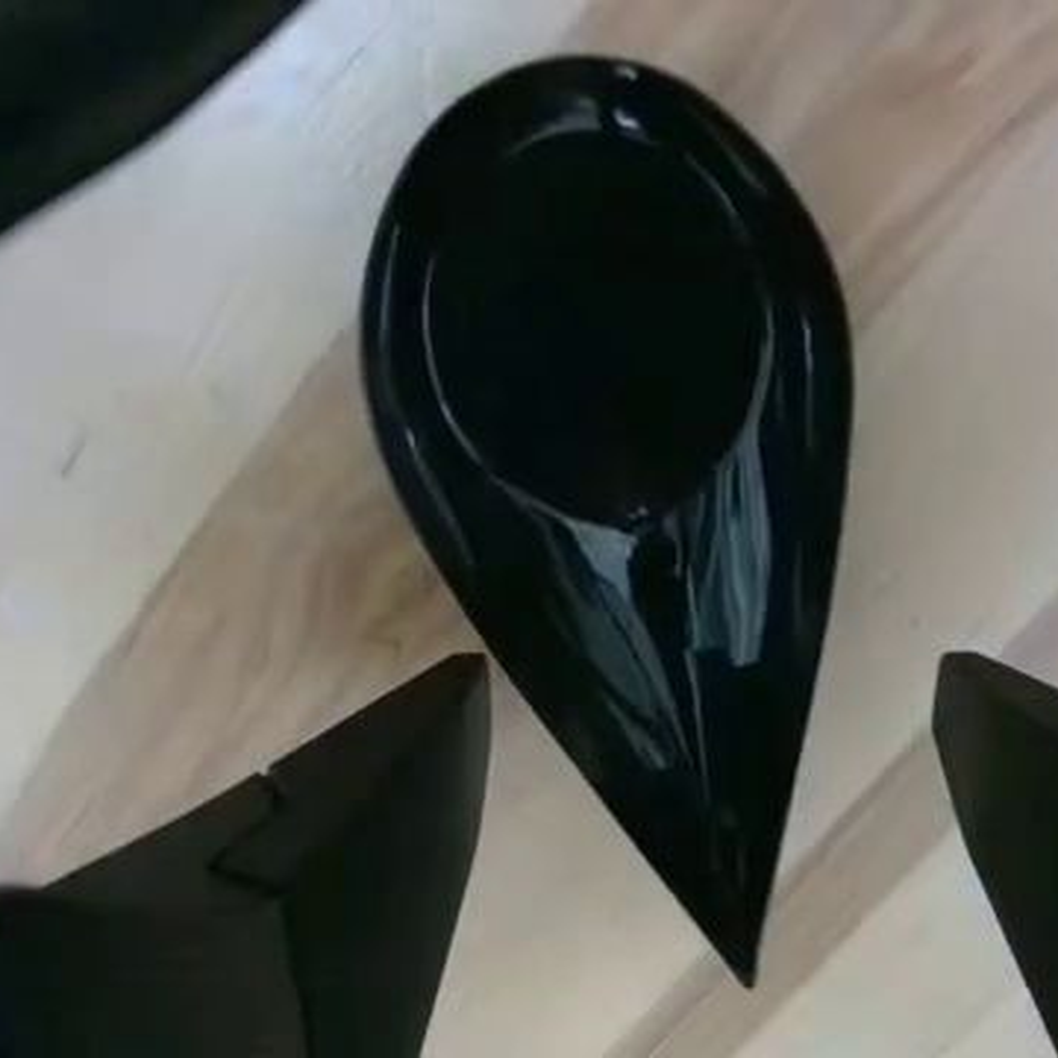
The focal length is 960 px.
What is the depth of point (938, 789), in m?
0.132
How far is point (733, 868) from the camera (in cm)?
10.6
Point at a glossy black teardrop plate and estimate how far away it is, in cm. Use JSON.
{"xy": [598, 324], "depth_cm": 9.9}
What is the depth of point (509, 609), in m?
0.101
